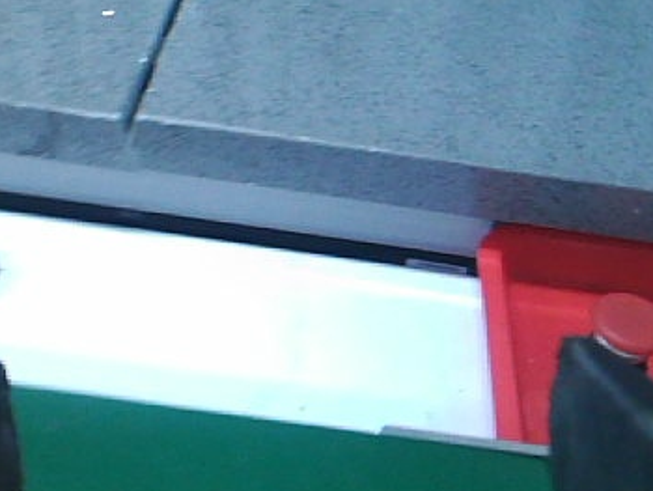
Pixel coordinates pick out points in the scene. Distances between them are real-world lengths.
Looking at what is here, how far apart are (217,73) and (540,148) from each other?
0.639 ft

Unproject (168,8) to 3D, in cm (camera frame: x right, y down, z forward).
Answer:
(-10.5, -15.8, 59.8)

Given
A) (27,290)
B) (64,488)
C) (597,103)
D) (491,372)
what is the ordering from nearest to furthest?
1. (64,488)
2. (491,372)
3. (27,290)
4. (597,103)

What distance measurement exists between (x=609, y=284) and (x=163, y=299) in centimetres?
26.9

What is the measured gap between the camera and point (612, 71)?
0.602 meters

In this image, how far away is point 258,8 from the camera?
61.1 centimetres

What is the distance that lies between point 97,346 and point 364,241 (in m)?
0.179

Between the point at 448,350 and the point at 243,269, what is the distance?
0.131 meters

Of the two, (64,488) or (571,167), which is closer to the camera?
(64,488)

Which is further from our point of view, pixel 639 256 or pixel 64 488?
pixel 639 256

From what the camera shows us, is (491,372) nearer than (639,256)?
Yes

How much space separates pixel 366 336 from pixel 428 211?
0.085m

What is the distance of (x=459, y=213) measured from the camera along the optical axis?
1.772 ft

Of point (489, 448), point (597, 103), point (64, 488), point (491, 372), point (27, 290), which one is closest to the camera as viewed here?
point (64, 488)

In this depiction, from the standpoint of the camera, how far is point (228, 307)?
1.784 ft

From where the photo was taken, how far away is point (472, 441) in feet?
1.347

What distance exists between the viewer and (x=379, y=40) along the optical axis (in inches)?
23.56

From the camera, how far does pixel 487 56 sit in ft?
1.962

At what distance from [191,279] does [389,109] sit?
0.157 metres

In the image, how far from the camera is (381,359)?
53.0cm

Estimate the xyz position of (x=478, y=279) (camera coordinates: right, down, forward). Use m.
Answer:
(0.095, 0.020, 0.584)

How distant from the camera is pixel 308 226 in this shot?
1.897 feet

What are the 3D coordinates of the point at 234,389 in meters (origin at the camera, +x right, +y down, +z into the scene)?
(-0.050, 0.077, 0.502)
